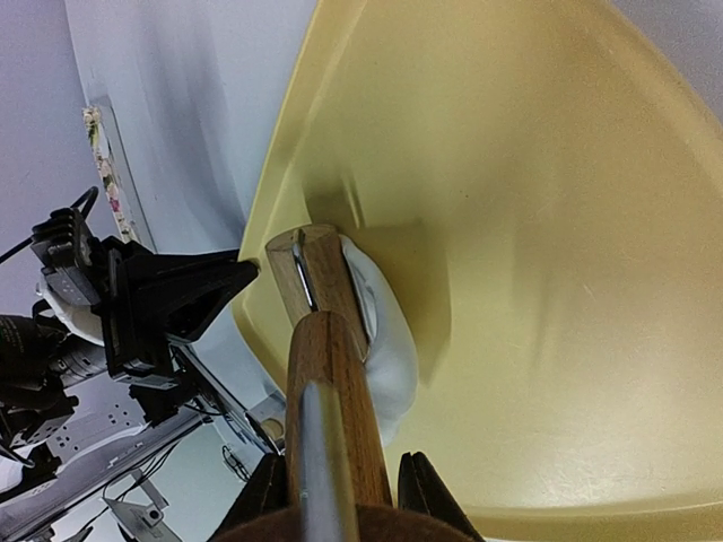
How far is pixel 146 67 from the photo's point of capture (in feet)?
0.747

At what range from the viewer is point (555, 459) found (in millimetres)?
123

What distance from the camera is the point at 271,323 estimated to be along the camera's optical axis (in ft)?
0.861

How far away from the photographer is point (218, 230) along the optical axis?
0.256 metres

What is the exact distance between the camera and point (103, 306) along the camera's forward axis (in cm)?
21.4

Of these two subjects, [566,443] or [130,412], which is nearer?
[566,443]

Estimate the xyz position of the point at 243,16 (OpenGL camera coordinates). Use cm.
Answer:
(-4.5, 10.4, -13.1)

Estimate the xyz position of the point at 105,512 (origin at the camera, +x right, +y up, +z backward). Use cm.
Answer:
(-65.2, -63.4, -74.5)

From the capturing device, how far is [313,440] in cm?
7.8

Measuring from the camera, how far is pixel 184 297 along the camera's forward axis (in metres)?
0.224

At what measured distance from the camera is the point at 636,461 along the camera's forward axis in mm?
94

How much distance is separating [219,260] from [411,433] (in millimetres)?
153

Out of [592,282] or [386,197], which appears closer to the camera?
[592,282]

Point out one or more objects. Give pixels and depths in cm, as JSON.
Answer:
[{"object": "wooden handle", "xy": [329, 372], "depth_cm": 10.4}]

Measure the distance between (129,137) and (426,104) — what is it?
1.177ft

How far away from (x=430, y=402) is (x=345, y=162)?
0.355 ft

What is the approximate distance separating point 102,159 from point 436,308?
0.580m

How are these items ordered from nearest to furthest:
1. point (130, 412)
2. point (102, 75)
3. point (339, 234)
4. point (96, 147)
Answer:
point (339, 234) < point (102, 75) < point (96, 147) < point (130, 412)
